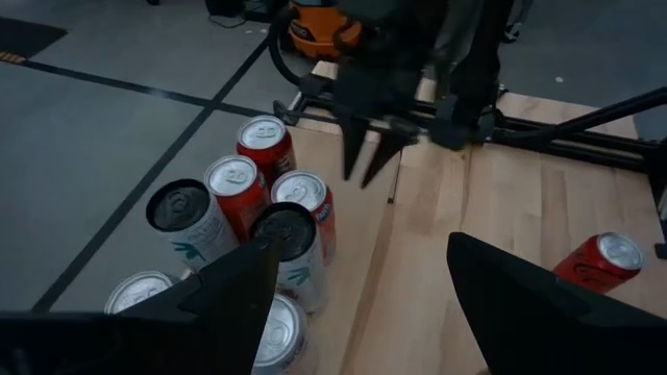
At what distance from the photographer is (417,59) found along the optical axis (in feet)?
1.011

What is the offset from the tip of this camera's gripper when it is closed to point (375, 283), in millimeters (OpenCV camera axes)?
(55, 132, 437)

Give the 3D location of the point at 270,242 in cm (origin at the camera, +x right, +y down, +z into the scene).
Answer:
(-1.9, 1.5, 9.8)

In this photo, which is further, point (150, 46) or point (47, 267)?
point (150, 46)

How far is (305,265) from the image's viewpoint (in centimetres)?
26.8

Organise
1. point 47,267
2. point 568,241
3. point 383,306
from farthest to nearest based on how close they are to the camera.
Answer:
point 47,267 > point 568,241 > point 383,306

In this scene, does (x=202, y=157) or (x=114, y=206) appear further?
(x=202, y=157)

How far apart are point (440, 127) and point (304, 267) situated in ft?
0.568

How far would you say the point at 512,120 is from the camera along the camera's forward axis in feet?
2.410

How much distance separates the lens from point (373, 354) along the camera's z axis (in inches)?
18.98

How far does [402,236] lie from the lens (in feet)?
1.954

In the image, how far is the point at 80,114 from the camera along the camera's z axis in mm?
2108

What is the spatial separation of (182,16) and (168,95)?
3.731 feet

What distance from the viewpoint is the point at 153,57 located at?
8.230 feet

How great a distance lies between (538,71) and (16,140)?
129.17 inches

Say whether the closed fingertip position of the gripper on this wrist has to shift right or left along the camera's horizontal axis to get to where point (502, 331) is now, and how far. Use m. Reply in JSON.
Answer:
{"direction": "right", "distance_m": 0.029}

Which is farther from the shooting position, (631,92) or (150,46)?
(150,46)

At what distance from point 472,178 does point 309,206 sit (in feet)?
1.513

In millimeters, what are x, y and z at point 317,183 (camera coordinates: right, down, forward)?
(-18, -7, 337)

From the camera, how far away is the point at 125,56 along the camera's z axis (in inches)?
99.39

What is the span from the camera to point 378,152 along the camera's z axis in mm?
352

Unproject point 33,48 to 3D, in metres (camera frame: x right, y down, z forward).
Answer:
(-2.367, -1.117, 2.620)

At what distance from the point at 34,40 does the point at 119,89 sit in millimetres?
1185

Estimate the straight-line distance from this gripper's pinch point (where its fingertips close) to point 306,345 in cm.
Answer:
19.7

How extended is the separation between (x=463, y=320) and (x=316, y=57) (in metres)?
2.146

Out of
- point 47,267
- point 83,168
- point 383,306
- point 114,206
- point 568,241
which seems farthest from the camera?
point 83,168

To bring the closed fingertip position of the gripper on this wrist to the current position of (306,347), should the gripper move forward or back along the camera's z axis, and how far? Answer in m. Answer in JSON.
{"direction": "forward", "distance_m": 0.163}
